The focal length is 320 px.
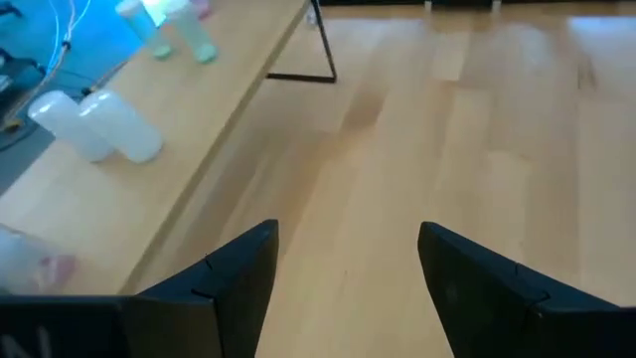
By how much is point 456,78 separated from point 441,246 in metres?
0.433

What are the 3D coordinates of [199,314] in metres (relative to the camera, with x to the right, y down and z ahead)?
(-0.020, 0.022, 0.053)

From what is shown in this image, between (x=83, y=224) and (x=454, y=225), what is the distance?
0.349 meters

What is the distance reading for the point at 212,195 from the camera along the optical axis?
442 mm

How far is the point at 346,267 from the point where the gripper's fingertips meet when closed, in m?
0.248

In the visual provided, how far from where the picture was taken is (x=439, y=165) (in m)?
0.386

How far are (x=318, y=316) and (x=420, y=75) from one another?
36.4cm

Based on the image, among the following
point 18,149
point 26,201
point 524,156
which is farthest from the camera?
point 18,149

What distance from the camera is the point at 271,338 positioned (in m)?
0.323

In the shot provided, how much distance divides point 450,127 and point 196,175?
0.313 m

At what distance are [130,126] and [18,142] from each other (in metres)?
2.682

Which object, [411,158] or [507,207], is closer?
[507,207]

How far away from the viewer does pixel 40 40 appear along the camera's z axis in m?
2.871

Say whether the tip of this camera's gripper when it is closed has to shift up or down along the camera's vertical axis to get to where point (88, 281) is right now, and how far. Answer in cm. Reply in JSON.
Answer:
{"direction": "down", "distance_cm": 5.4}

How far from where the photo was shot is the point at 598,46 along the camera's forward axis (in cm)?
42.9

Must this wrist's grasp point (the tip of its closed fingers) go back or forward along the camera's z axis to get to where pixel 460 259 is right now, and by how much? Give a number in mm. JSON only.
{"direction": "back", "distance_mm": 30}

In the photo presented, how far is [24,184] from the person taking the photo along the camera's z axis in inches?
12.19

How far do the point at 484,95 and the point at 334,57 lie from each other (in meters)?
0.247

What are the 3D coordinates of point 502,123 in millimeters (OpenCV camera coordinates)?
(226, -73, 397)

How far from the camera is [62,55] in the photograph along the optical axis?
2.625 meters

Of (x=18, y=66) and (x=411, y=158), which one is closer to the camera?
(x=411, y=158)

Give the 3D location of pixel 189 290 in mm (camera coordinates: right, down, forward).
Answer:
(-25, 21, 61)

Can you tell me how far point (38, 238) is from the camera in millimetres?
267

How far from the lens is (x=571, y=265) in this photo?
11.71 inches

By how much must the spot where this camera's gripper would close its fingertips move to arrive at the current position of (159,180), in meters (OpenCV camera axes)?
(-0.148, -0.021, 0.163)

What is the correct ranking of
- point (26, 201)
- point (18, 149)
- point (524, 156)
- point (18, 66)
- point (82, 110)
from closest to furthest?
1. point (82, 110)
2. point (26, 201)
3. point (524, 156)
4. point (18, 149)
5. point (18, 66)
